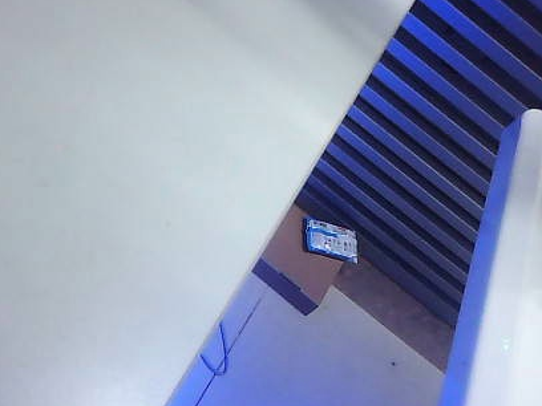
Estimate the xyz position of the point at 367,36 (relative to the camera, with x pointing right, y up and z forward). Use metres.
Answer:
(0.061, 0.107, 0.384)

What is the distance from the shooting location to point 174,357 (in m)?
0.217

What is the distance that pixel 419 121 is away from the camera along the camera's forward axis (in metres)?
1.031

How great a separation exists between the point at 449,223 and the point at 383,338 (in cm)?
27.7

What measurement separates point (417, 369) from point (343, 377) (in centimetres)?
18.7

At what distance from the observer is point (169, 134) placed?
0.268m

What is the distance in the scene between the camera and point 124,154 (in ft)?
0.825

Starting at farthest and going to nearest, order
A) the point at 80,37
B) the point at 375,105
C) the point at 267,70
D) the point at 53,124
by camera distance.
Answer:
1. the point at 375,105
2. the point at 267,70
3. the point at 80,37
4. the point at 53,124

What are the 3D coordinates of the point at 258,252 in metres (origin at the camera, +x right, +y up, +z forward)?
(-0.005, -0.021, 0.258)

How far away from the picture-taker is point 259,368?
42.18 inches

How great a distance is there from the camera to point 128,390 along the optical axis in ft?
0.667

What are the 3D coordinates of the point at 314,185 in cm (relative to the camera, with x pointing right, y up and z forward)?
(8.9, 3.7, 123.6)

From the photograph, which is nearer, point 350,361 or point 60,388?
point 60,388

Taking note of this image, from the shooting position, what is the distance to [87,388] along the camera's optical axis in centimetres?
19.8

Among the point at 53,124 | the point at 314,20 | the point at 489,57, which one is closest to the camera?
the point at 53,124

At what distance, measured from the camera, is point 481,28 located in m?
0.891

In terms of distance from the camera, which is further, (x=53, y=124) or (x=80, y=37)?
(x=80, y=37)

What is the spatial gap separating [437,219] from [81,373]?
1014mm

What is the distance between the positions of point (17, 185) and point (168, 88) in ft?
0.292

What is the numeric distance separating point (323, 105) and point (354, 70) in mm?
45

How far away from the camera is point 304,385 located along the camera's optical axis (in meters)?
1.096

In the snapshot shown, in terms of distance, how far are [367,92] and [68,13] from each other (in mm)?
815

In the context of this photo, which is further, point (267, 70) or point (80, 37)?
point (267, 70)
